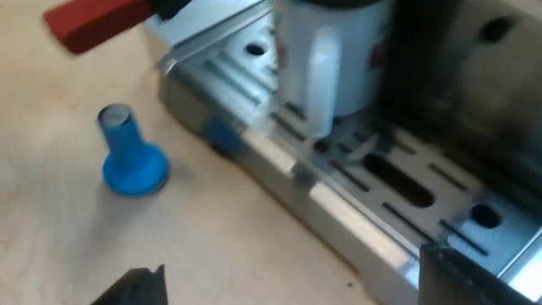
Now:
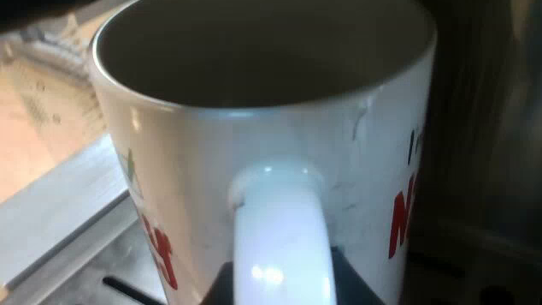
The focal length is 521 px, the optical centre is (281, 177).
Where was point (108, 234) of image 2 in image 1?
[223, 31]
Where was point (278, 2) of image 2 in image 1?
out of view
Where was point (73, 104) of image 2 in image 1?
out of view
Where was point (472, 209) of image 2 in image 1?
[390, 58]
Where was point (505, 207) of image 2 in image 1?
[401, 59]
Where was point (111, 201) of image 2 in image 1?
[225, 16]
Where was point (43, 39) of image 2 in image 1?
out of view
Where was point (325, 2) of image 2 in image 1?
out of view
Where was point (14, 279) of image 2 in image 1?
[178, 41]
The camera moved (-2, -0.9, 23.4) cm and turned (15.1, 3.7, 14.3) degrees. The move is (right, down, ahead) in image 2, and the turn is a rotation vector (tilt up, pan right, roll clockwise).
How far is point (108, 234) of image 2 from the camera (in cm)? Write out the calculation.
Match in image 1: (223, 31)
Lens distortion: small
Corrected for the turn = (223, 31) rotated by (-15.1, -3.7, -14.3) degrees = (175, 192)
Disparity in x = 175 - 108 = 67 px
Pixels from centre = 175 - 281 = -106 px
Depth = (focal length * move right - pixels from centre * move ahead) / disparity = (521 * (-2) - (-106) * 23.4) / 67 = (-1042 - (-2480.4)) / 67 = 1438.4 / 67 = 21.5 cm
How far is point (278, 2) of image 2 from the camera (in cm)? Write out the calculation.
Match in image 1: out of view, so can't triangulate
Depth by eye ≈ 15.8 cm
